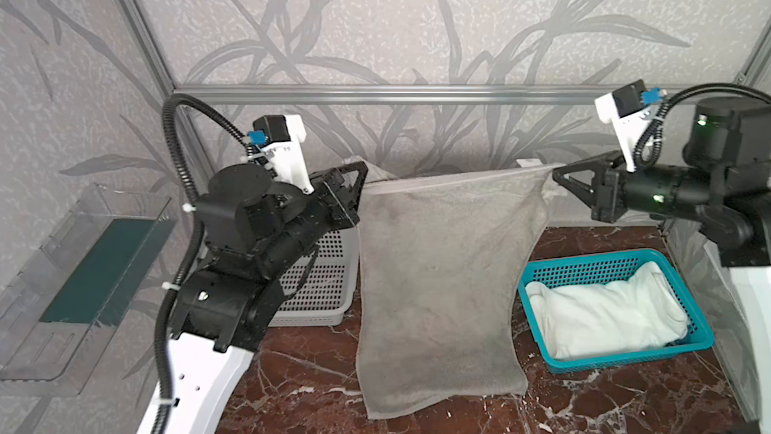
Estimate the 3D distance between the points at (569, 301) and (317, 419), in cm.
60.6
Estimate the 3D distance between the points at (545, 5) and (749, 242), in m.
0.656
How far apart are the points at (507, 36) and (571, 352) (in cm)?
66.3
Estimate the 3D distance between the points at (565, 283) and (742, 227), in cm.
67.4
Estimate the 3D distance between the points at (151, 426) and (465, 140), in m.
0.890
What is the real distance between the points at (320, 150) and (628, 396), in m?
0.892
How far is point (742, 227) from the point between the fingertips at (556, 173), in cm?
24.3
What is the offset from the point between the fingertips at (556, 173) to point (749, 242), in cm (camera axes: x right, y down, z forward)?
12.4, 10.2, -19.1
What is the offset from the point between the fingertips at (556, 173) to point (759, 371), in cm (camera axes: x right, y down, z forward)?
15.6, 22.6, -15.9
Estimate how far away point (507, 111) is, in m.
1.039
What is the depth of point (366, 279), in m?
0.796
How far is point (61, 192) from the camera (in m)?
0.706
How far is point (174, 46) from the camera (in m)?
0.904
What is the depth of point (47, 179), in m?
0.682
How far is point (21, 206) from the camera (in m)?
0.635
